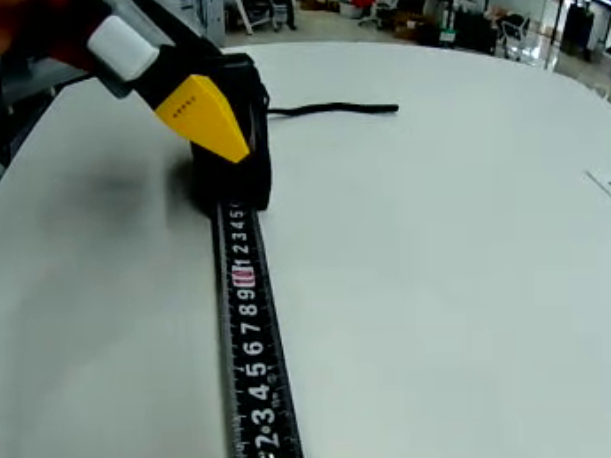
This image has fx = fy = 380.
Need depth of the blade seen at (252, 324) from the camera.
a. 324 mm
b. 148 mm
b. 148 mm
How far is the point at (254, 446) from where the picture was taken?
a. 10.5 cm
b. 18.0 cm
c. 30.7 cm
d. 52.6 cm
a. 10.5 cm
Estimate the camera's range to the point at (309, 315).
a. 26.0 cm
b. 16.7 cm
b. 16.7 cm
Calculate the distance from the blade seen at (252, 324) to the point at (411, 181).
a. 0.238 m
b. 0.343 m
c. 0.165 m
c. 0.165 m
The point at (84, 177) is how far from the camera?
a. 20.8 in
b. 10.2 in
b. 10.2 in
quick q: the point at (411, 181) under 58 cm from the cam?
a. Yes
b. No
a. Yes
